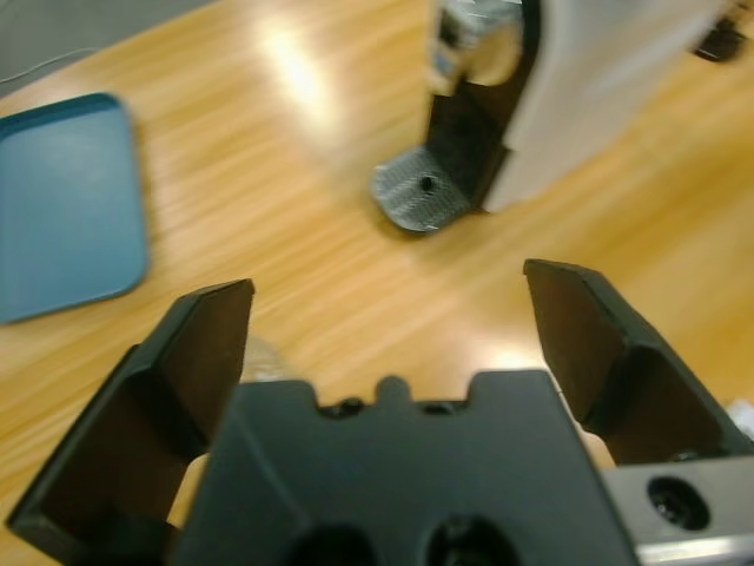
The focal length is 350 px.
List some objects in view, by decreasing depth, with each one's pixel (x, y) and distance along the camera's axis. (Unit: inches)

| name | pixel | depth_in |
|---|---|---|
| small black object | [725, 43] | 17.4 |
| blue tray | [72, 219] | 13.4 |
| clear plastic object | [263, 362] | 12.3 |
| white plastic object | [597, 63] | 8.6 |

